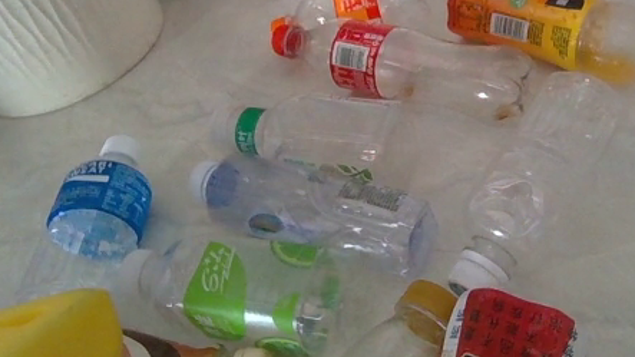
- Test item: indicate whether the red-label bottle at (367, 60) is located left or right of the gripper.
- left
- Along the gripper's forward direction, how far do the fingertips have left to the red-label bottle at (367, 60), in millimeters?
- 355 mm
